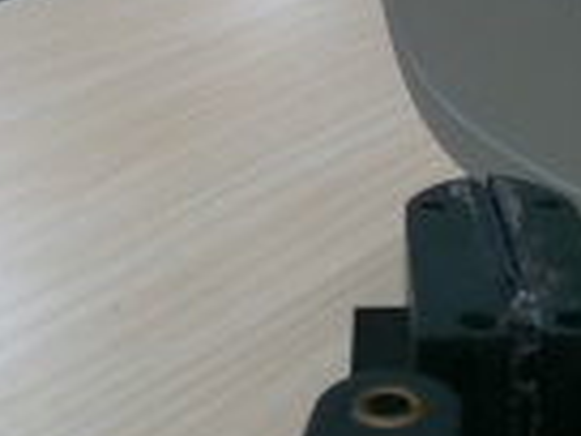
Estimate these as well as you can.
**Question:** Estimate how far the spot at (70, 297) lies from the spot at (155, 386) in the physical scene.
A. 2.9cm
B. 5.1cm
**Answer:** B

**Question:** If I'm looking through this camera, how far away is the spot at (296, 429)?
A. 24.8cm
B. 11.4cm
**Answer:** A

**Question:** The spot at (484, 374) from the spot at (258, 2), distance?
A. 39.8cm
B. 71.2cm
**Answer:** A

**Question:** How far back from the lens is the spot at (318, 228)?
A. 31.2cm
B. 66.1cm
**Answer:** A

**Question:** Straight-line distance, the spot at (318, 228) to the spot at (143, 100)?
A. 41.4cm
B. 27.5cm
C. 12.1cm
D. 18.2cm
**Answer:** C

